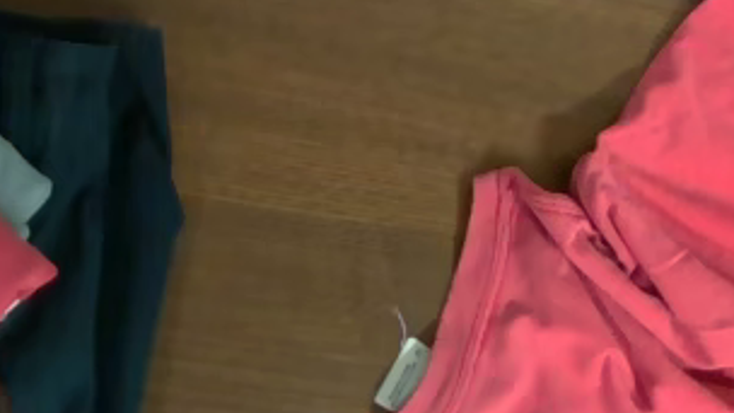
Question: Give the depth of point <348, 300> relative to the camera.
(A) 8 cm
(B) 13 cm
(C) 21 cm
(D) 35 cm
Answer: D

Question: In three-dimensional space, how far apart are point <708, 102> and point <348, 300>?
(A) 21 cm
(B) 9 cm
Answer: A

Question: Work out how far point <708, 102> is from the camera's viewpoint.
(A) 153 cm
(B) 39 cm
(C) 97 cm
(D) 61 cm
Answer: B

